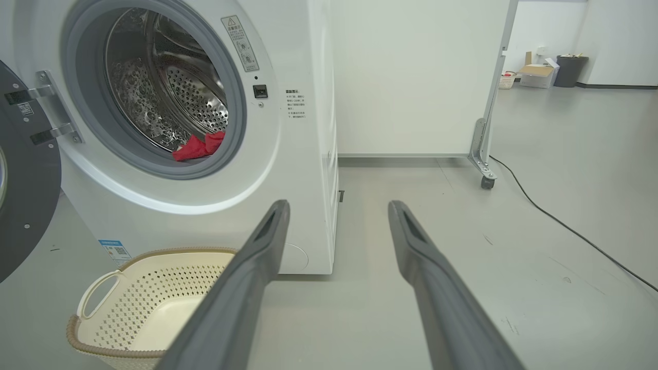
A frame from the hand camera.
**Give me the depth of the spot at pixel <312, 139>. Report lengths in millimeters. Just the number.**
412

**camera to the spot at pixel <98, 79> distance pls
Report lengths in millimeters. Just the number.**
445

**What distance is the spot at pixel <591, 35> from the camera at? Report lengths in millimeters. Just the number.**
2138

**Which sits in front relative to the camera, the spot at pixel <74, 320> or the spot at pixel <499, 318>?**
spot at pixel <74, 320>

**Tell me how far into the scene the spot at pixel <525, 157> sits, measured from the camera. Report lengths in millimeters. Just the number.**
1093

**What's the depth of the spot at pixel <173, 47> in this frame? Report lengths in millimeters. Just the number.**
671

